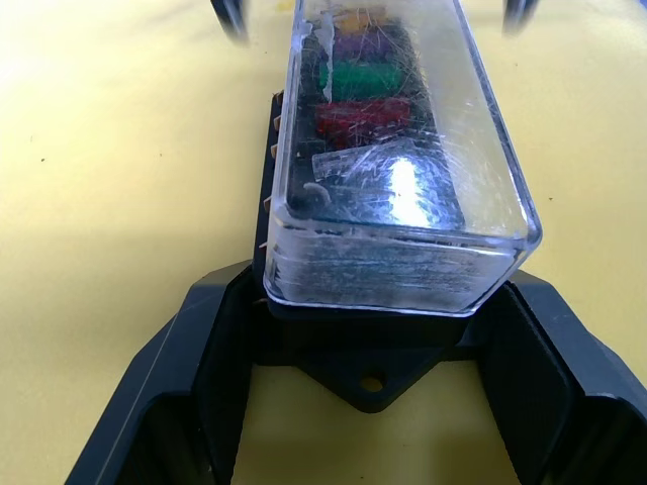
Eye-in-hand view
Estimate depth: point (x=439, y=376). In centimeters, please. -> approx. 8.6cm
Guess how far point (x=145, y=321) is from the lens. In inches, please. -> approx. 3.7in
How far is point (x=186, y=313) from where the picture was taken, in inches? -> approx. 2.7in
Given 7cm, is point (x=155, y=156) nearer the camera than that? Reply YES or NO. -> NO
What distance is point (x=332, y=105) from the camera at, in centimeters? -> approx. 7.9cm
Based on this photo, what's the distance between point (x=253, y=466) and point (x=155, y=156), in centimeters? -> approx. 10.1cm
